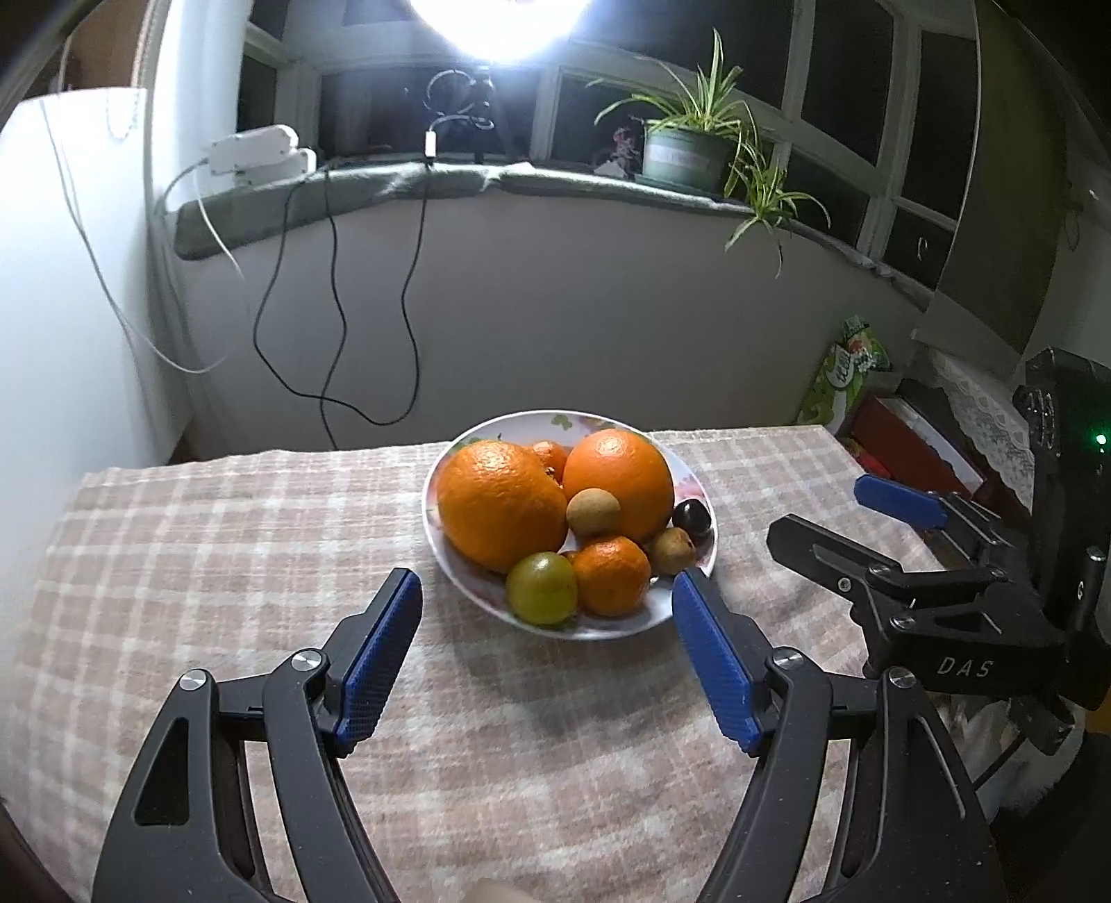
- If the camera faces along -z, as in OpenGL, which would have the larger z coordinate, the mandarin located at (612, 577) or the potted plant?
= the mandarin
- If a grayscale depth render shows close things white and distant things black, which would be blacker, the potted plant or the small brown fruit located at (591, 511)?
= the potted plant
